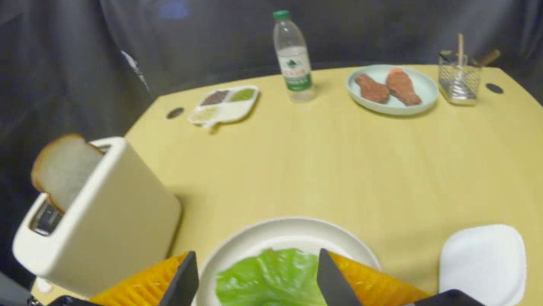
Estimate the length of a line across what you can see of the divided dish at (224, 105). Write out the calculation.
Real size ≈ 17.4 cm
Edges: (188, 115), (257, 98)
Apparent size = sqrt((257 - 188)^2 + (115 - 98)^2) = 71 px
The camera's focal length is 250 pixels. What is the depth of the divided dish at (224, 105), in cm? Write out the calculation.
Distance = focal length * real size / apparent size = 250 * 17.4 / 71 = 61.3 cm
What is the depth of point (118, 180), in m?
0.254
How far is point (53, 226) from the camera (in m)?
0.215
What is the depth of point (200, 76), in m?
0.876
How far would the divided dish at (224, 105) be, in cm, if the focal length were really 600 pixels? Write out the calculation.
Distance = focal length * real size / apparent size = 600 * 17.4 / 71 = 147.0 cm
